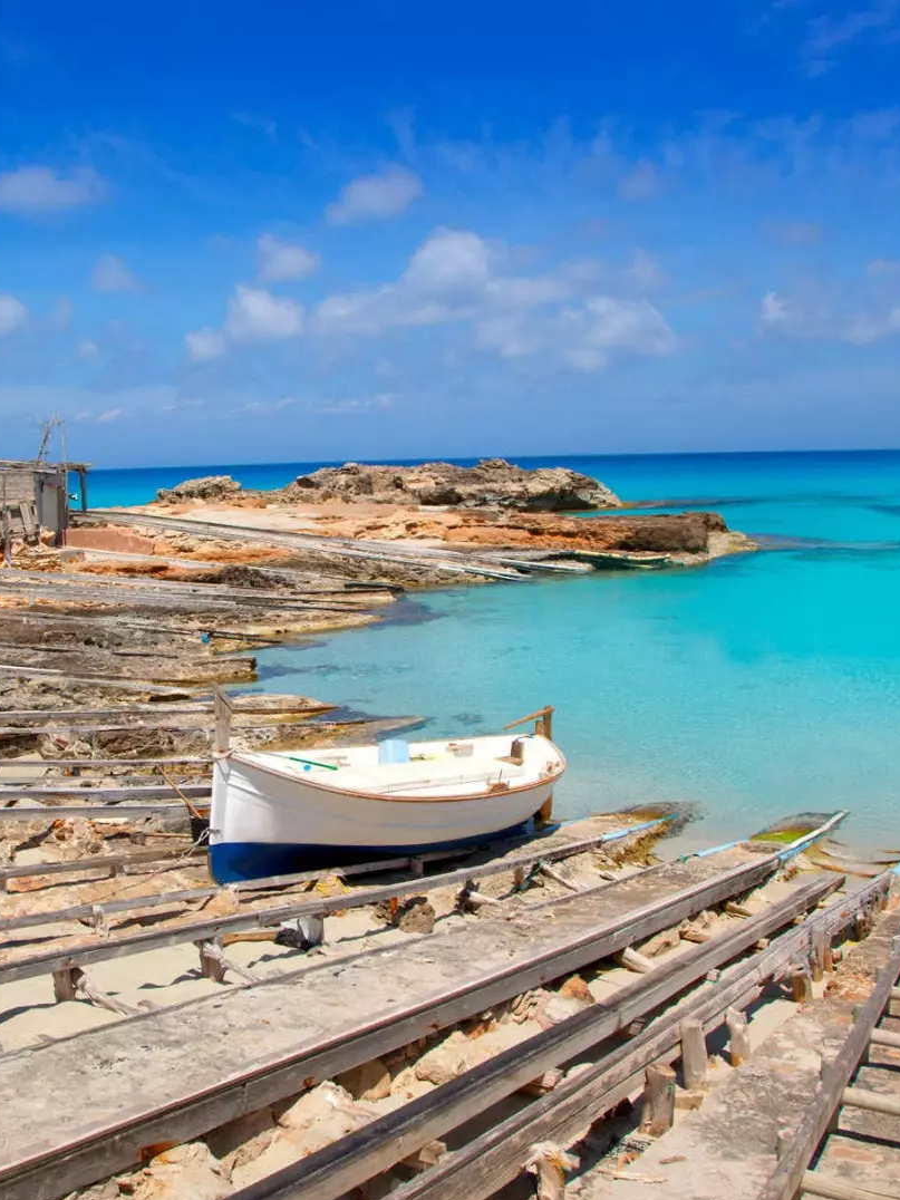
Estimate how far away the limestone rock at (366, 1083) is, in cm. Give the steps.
Opposite edges: (334, 1078), (392, 1078)
Physical span: about 31.5 cm
Apparent span = 392 - 334 = 58 px
Focal length: about 1140 px
Distance from the camera = focal length * physical span / apparent span = 1140 * 31.5 / 58 = 619.1 cm
